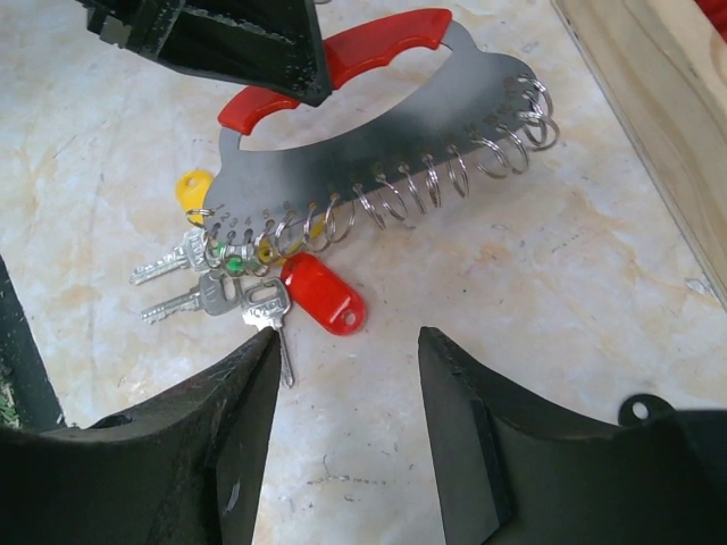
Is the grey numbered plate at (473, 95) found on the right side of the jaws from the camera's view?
yes
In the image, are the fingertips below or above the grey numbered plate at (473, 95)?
below
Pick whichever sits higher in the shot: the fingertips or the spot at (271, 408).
the fingertips
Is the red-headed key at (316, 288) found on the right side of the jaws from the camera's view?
no
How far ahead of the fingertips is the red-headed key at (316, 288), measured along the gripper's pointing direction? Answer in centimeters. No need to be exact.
5 cm
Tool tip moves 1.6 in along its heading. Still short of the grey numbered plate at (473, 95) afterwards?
yes
